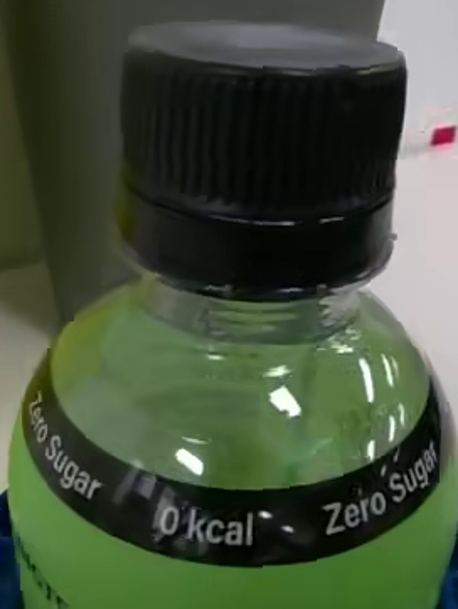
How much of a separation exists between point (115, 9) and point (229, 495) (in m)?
0.209

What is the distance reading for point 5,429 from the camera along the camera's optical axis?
1.035ft

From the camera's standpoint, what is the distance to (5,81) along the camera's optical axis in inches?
15.34

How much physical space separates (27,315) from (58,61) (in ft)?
0.580

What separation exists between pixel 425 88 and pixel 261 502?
636mm

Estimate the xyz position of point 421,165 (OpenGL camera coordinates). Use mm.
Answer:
(197, 143, -669)

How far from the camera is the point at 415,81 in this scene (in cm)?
63.4

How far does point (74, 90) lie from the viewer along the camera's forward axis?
27.3 cm

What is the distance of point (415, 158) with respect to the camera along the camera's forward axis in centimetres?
68.4

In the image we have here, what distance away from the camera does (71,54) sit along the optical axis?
26.3 centimetres

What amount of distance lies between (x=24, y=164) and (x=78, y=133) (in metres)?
0.147

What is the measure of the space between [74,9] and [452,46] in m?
0.496

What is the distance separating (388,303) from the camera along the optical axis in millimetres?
429

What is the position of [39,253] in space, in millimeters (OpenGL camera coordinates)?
(-129, 35, -450)

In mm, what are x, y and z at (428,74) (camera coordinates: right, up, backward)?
(196, 226, -637)

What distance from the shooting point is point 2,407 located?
0.328 m

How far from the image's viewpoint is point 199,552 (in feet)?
0.282
